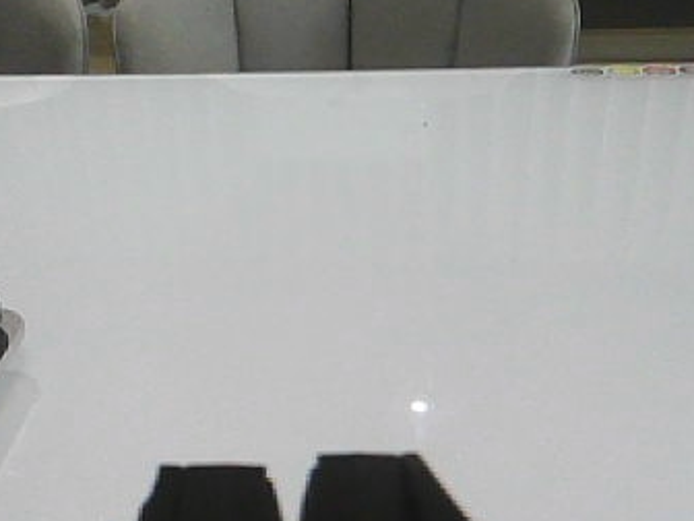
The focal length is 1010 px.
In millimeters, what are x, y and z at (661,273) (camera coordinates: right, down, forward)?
(163, 7, 545)

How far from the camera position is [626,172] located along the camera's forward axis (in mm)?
663

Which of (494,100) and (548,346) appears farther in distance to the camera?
(494,100)

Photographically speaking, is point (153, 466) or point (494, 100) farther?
point (494, 100)

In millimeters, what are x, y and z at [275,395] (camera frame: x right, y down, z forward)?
(-31, 60, 447)

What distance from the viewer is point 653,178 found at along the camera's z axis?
656 millimetres

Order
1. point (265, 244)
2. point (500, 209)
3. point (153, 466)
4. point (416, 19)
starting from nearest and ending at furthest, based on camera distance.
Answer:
point (153, 466), point (265, 244), point (500, 209), point (416, 19)

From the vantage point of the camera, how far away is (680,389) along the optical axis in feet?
1.484

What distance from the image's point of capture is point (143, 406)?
1.437 feet

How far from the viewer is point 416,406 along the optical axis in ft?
1.443

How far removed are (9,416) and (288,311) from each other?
0.148m

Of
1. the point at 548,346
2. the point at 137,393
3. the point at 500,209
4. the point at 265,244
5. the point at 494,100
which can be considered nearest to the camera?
the point at 137,393

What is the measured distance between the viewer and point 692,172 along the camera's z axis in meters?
0.661

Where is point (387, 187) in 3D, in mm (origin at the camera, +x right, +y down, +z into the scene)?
(25, -47, 649)

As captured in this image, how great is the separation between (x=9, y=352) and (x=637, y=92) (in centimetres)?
53.9

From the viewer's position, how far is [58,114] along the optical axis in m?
0.789

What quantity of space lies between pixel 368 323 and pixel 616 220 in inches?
7.25

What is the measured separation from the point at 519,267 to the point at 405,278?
0.201ft

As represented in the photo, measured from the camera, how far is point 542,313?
510 millimetres

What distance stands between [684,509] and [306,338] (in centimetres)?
18.4

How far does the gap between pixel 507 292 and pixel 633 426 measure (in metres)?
0.118

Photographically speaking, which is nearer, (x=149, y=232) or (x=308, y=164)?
(x=149, y=232)

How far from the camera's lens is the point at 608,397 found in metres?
0.446
